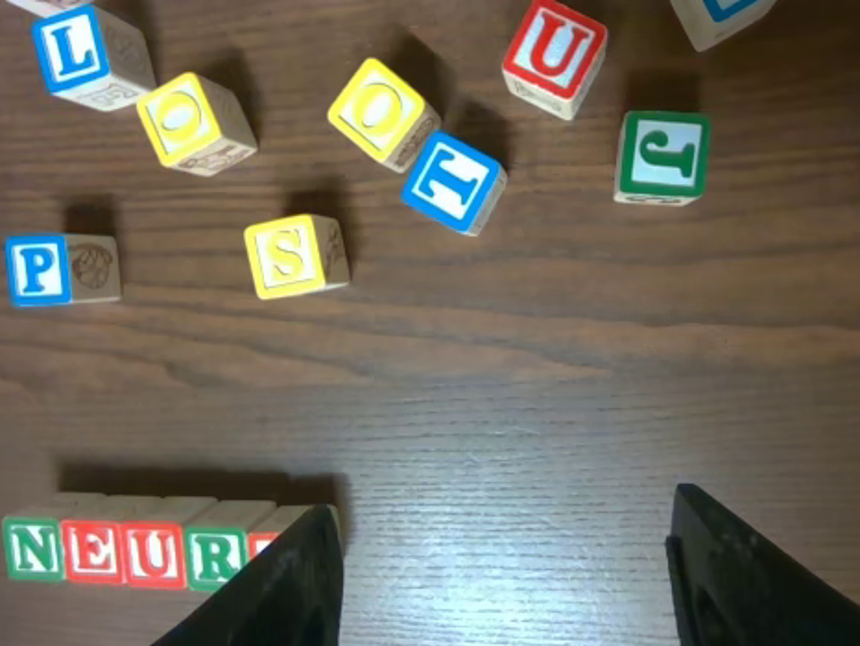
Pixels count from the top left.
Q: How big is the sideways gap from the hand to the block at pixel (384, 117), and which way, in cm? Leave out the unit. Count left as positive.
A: 4.0
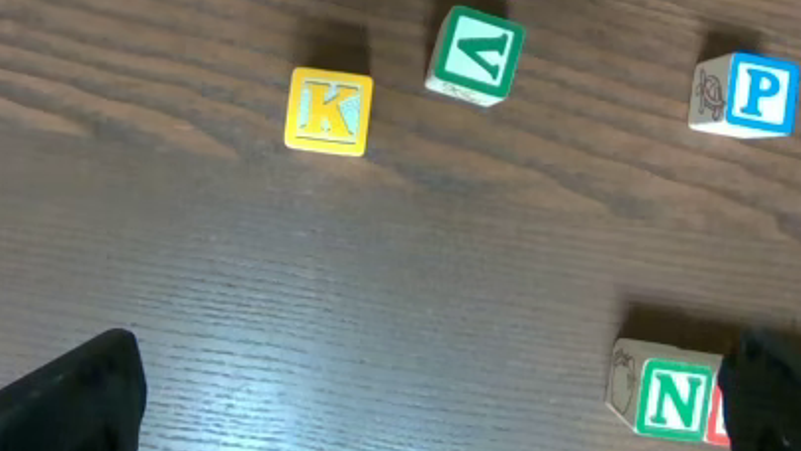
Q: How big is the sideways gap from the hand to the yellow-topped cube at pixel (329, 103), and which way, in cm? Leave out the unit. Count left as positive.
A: 3.6
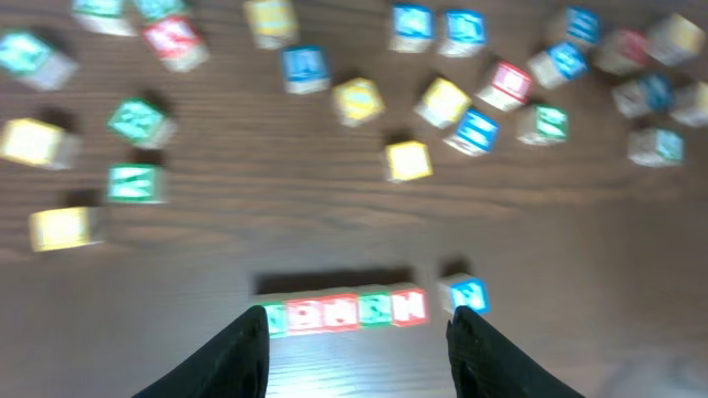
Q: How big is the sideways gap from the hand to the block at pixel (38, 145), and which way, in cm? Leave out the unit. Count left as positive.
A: 24.6
